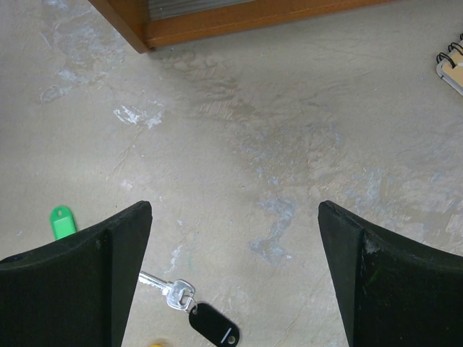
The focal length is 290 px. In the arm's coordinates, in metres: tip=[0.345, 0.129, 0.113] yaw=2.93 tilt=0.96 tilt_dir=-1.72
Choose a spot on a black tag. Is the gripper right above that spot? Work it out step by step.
Black tag: at (212, 324)
Going straight down, the gripper lands at: (246, 203)
Offset right in the picture ≈ -0.031 m
Offset up in the picture ≈ -0.105 m
Picture right, in the arm's axes = (cos(yaw), sin(yaw)) = (cos(2.93), sin(2.93)) = (-0.978, 0.210)
Picture up, in the arm's axes = (-sin(yaw), cos(yaw)) = (-0.210, -0.978)
Move = offset right × picture right + offset up × picture up = -0.031 × (-0.978, 0.210) + (-0.105) × (-0.210, -0.978) = (0.052, 0.096) m
Target = tip + move = (0.345, 0.129) + (0.052, 0.096) = (0.397, 0.225) m
Length of the move = √(0.052² + 0.096²) = 0.109 m
Lined up (within 0.02 m)? 0.109 ≥ 0.02, so no
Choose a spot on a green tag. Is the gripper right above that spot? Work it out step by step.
Green tag: at (63, 222)
Going straight down, the gripper lands at: (246, 203)
Offset right in the picture ≈ -0.168 m
Offset up in the picture ≈ -0.018 m
Picture right, in the arm's axes = (cos(yaw), sin(yaw)) = (cos(2.93), sin(2.93)) = (-0.978, 0.210)
Picture up, in the arm's axes = (-sin(yaw), cos(yaw)) = (-0.210, -0.978)
Move = offset right × picture right + offset up × picture up = -0.168 × (-0.978, 0.210) + (-0.018) × (-0.210, -0.978) = (0.168, -0.018) m
Target = tip + move = (0.345, 0.129) + (0.168, -0.018) = (0.513, 0.111) m
Length of the move = √(0.168² + (-0.018)²) = 0.169 m
Lined up (within 0.02 m)? 0.169 ≥ 0.02, so no
